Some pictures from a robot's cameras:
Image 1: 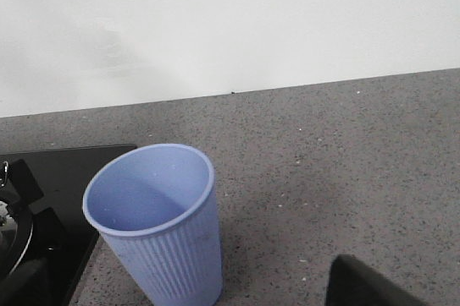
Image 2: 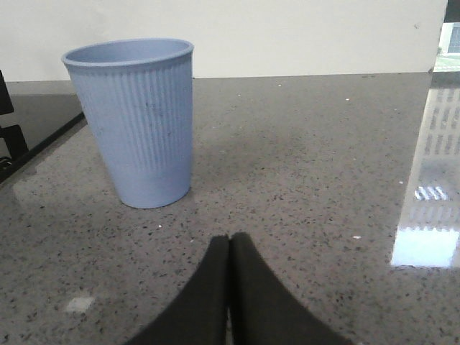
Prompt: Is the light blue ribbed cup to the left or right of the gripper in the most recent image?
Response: left

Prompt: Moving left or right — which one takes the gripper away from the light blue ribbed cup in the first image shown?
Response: right

